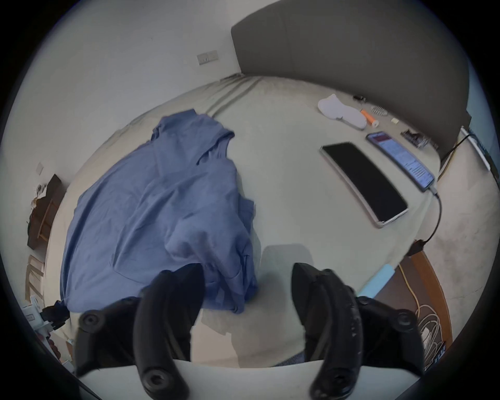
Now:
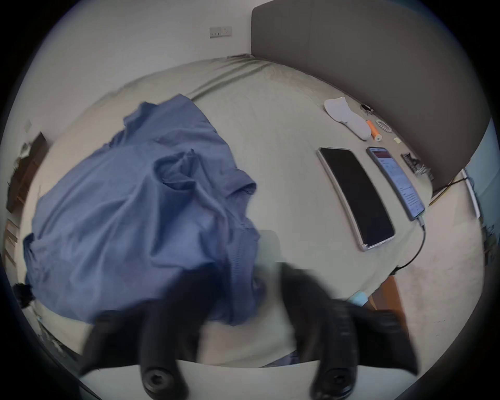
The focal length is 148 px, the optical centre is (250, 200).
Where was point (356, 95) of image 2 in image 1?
[347, 88]
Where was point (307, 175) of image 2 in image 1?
[315, 172]
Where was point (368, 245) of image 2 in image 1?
[383, 222]
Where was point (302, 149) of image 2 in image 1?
[306, 151]
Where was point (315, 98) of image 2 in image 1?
[309, 101]
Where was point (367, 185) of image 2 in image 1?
[372, 169]
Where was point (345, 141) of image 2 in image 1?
[344, 134]
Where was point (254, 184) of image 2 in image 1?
moved
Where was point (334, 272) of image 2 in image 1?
[356, 251]
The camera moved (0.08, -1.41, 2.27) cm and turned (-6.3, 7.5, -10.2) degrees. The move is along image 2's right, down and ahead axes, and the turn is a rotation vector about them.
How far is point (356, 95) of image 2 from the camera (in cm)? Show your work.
Same point in image 1: (347, 88)
Lens distortion: too large to triangulate
Depth by eye ~ 35.4 cm
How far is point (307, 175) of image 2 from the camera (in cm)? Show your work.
Same point in image 1: (315, 172)
Lens distortion: too large to triangulate
Depth by eye ~ 17.7 cm
